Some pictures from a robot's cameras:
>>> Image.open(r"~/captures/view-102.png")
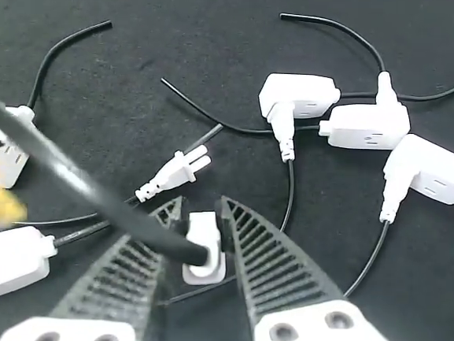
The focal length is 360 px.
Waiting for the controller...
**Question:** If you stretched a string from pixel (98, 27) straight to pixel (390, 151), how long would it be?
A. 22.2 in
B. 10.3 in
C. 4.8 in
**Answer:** B.

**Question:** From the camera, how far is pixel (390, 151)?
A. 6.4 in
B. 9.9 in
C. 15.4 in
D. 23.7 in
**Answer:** B.

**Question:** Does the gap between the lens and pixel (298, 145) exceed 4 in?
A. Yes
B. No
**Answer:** A.

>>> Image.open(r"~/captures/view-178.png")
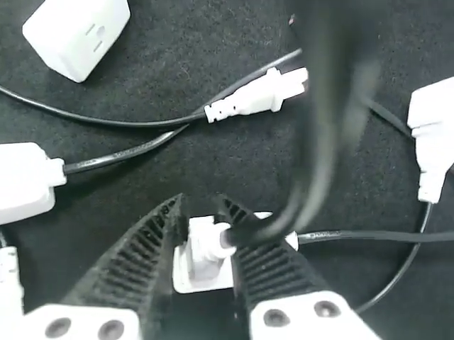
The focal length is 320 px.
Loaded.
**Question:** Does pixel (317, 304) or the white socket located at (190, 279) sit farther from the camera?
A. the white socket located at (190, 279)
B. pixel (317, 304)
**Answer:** A.

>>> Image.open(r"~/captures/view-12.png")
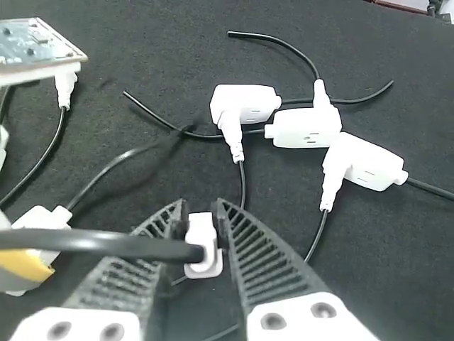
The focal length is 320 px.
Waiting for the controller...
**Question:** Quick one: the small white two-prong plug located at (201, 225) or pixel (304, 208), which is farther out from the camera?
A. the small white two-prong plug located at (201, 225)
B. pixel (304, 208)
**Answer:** B.

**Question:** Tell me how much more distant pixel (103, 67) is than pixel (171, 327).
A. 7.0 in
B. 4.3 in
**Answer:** B.

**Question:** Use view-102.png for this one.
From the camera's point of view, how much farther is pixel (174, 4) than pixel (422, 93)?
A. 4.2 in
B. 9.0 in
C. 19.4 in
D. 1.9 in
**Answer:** D.

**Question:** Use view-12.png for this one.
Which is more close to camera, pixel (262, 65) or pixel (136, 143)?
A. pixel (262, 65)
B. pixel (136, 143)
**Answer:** B.

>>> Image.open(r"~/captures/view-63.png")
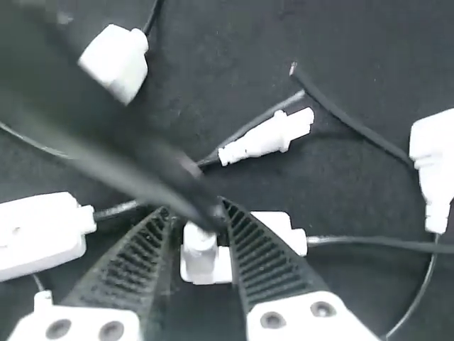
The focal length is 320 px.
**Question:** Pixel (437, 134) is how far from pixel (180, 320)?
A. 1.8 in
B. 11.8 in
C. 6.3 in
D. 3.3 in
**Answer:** C.

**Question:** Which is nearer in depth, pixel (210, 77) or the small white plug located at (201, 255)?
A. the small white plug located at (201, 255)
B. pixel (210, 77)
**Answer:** A.

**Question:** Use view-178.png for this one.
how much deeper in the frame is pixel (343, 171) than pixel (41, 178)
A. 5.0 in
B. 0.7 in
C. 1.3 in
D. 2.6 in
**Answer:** C.

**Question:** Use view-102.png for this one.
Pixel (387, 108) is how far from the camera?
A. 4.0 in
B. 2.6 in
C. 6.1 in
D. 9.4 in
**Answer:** D.

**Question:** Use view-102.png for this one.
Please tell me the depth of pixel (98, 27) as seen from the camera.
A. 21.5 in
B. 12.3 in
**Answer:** B.

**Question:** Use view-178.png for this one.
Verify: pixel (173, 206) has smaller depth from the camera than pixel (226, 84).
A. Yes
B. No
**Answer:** A.

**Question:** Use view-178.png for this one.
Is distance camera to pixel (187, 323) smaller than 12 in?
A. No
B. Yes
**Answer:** B.

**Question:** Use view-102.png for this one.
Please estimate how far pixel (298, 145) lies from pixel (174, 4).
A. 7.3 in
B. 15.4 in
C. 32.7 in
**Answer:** A.

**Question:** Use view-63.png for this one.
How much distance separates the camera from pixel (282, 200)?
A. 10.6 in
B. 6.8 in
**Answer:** B.

